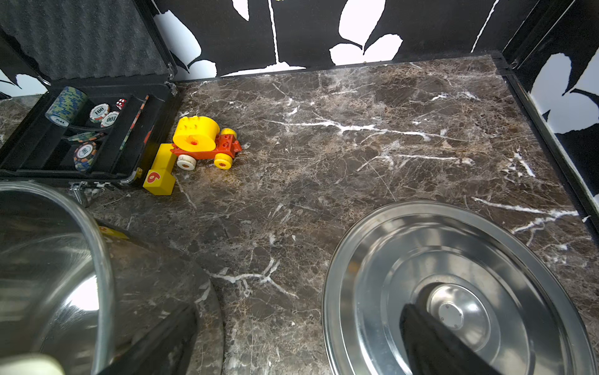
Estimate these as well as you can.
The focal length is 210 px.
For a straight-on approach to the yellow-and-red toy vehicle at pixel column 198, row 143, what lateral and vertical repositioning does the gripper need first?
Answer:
15.1 centimeters to the left and 0.8 centimeters up
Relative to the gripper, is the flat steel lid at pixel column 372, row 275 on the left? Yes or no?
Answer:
No
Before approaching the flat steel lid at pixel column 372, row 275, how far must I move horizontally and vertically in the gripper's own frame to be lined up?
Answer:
8.9 centimeters to the right and 10.7 centimeters down
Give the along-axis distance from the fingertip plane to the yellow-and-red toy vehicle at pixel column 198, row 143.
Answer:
25.1 centimeters
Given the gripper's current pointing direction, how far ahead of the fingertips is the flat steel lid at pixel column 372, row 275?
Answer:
12.2 centimeters
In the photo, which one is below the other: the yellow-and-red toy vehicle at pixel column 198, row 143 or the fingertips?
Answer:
The fingertips
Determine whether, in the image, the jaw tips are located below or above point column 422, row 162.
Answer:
Below
